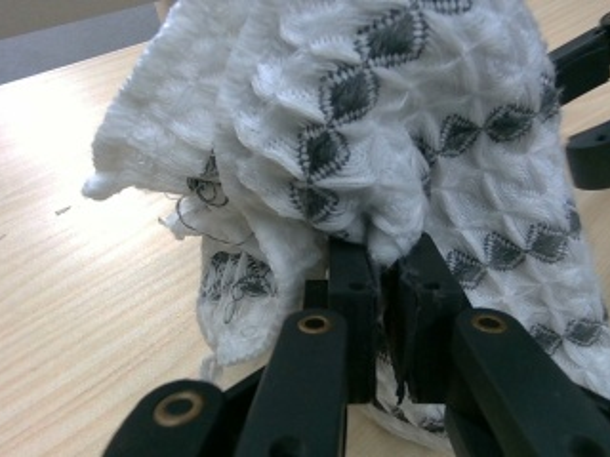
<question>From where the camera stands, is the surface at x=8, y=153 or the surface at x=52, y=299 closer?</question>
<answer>surface at x=52, y=299</answer>
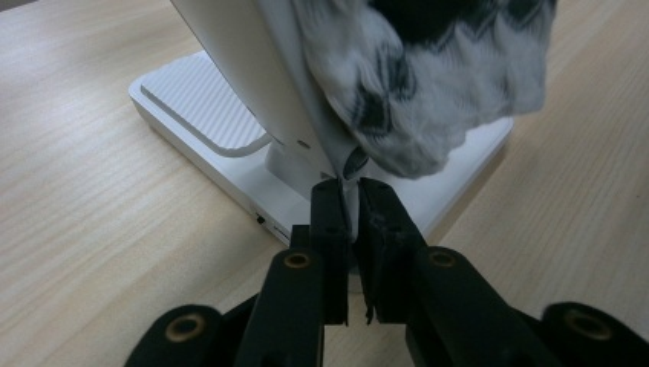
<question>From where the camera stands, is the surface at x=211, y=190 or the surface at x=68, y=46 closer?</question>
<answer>surface at x=211, y=190</answer>
